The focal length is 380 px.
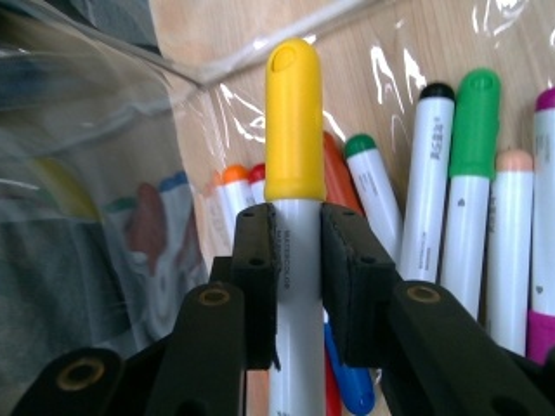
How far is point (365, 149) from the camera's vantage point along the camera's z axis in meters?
0.173

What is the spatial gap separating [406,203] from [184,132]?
128 mm

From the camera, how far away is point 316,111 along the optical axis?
125 mm

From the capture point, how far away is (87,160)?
0.266m

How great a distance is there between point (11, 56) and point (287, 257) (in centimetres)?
30.0

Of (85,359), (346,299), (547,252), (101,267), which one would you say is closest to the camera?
(85,359)

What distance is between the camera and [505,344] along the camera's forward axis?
0.506 ft

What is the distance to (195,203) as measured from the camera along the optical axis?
0.712ft

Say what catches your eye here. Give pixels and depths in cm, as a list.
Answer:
- yellow cap (293, 122): 12.1 cm

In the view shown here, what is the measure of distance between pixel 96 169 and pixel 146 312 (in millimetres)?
108

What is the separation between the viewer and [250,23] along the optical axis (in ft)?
0.662

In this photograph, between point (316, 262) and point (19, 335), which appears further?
point (19, 335)

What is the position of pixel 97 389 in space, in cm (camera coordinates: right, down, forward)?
(-2.5, 2.5, 5.2)

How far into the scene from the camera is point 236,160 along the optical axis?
20.7 centimetres

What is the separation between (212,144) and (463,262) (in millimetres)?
138

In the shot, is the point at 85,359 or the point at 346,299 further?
the point at 346,299

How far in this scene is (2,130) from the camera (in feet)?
0.835

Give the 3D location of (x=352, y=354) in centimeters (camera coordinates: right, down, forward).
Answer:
(1.6, 3.1, 8.1)
